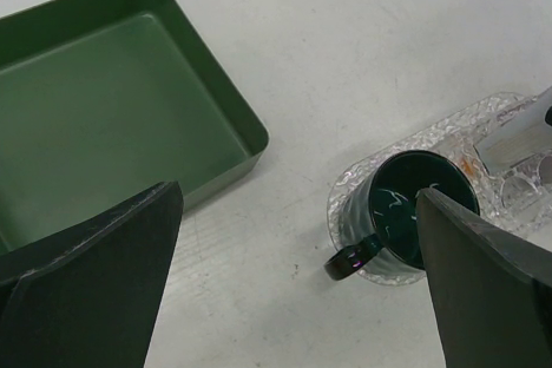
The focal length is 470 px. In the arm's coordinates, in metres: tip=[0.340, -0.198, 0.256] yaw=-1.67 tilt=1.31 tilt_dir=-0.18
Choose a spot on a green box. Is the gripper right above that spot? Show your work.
Green box: at (66, 122)
Where the gripper would land: (222, 281)
Offset right in the picture: about -0.135 m
Offset up in the picture: about 0.117 m
Picture right, in the arm's axes = (cos(yaw), sin(yaw)) = (cos(-1.67), sin(-1.67)) = (-0.099, -0.995)
Picture up, in the arm's axes = (-sin(yaw), cos(yaw)) = (0.995, -0.099)
Move = offset right * picture right + offset up * picture up = -0.135 * (-0.099, -0.995) + 0.117 * (0.995, -0.099) = (0.130, 0.123) m
Target = tip + move = (0.340, -0.198) + (0.130, 0.123) = (0.470, -0.075) m
Distance to move = sqrt(0.130^2 + 0.123^2) = 0.179 m
Lined up (within 0.02 m)? 0.179 >= 0.02, so no
